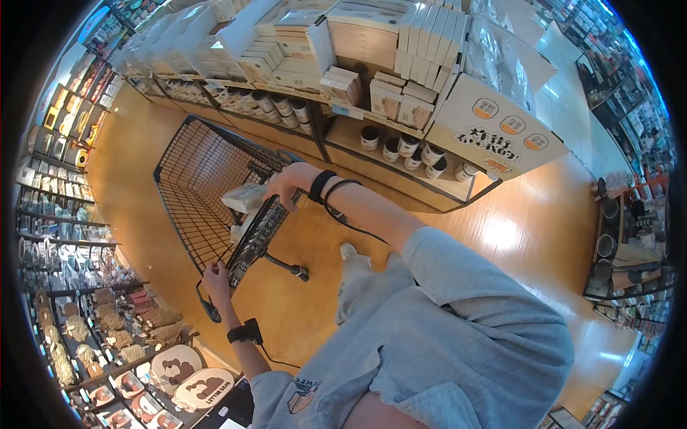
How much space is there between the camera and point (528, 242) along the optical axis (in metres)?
1.41

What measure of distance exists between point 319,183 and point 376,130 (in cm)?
75.0

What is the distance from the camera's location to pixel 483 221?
1466mm

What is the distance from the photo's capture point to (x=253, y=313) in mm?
1645

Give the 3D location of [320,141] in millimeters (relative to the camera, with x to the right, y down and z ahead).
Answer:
(-160, -432, 1204)

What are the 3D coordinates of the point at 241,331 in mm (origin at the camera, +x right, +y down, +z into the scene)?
(-273, 291, 461)

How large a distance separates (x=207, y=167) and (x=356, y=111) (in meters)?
1.01

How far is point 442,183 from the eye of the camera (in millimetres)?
1131

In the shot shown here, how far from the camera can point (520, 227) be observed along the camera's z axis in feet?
4.66

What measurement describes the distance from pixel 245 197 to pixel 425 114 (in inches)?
32.72

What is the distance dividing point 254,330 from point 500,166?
0.98m

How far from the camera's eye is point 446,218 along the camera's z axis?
1484 mm

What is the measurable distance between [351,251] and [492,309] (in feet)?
4.17

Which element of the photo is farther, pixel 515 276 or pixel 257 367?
pixel 515 276

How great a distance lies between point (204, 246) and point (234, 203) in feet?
0.86

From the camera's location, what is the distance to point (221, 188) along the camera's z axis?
1192mm

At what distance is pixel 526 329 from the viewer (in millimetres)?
133

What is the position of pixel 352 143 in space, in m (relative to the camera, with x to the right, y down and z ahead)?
(0.018, -0.404, 1.162)

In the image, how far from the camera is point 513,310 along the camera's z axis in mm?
156
